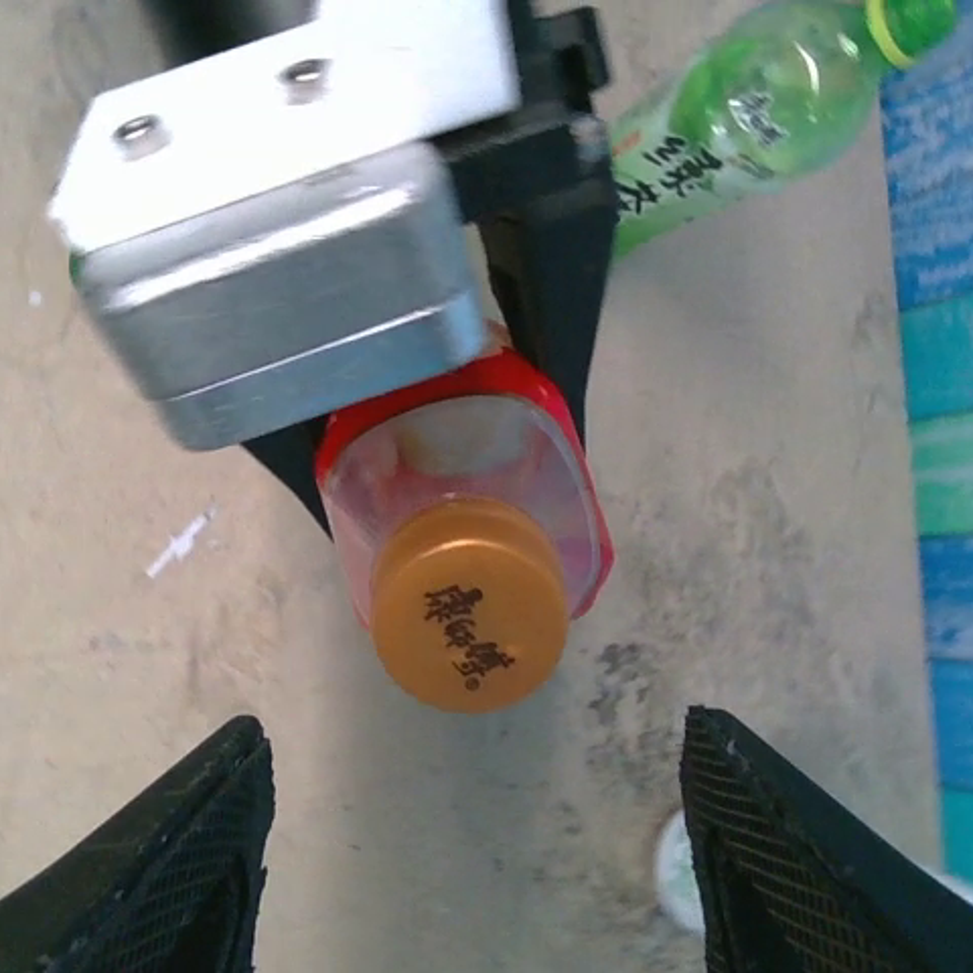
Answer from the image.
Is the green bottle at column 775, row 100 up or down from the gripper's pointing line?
Up

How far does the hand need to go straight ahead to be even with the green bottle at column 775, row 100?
26.1cm

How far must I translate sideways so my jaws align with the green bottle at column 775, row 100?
Right by 11.1cm

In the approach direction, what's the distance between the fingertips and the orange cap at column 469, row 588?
3.2cm

